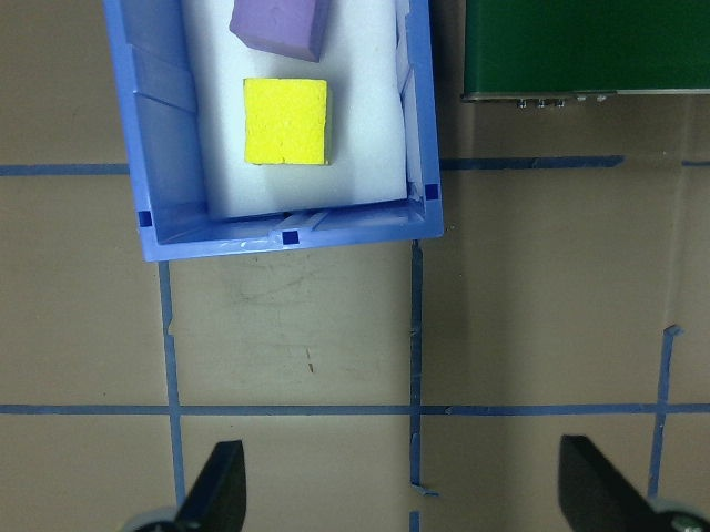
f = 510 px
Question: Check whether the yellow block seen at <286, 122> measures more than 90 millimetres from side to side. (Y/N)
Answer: N

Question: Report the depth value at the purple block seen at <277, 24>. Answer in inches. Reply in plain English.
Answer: The camera sees the purple block seen at <277, 24> at a depth of 15.4 inches.

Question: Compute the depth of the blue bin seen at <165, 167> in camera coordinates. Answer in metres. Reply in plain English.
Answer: The distance from the camera to the blue bin seen at <165, 167> is 0.382 metres.

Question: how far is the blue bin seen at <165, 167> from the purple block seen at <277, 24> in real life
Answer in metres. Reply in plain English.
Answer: The blue bin seen at <165, 167> lies at a distance from the purple block seen at <277, 24> of about 0.138 metres.

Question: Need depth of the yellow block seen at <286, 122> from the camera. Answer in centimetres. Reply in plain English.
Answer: Looking through the camera, the yellow block seen at <286, 122> is about 39.4 centimetres away.

